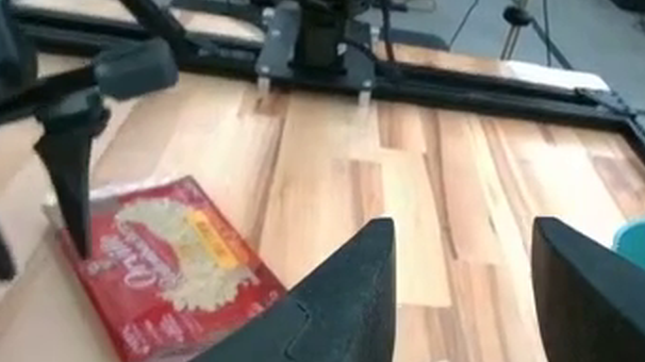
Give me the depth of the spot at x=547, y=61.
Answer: roughly 3089 millimetres
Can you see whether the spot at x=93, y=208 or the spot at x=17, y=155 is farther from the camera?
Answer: the spot at x=17, y=155
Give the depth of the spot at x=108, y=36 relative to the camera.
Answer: roughly 689 millimetres
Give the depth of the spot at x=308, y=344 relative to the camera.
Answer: roughly 64 millimetres
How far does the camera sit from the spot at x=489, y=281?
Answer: roughly 445 millimetres
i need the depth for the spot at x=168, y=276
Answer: roughly 393 millimetres
